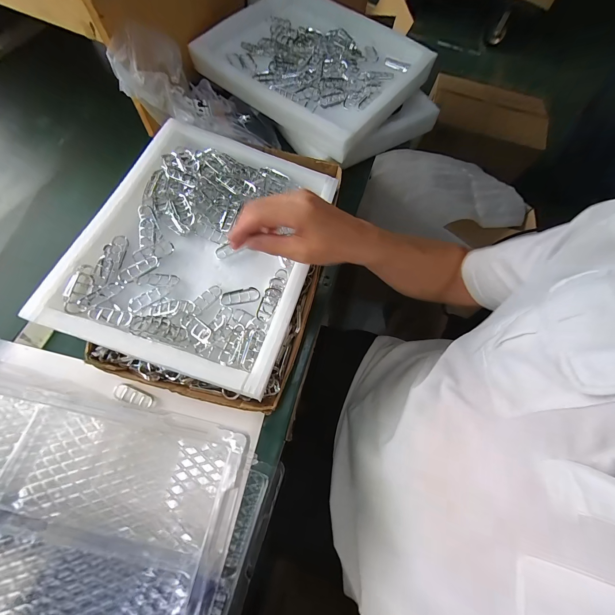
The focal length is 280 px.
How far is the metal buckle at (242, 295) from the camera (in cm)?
37.0
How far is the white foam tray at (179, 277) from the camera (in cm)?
38.5
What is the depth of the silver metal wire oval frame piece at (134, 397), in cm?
36.4
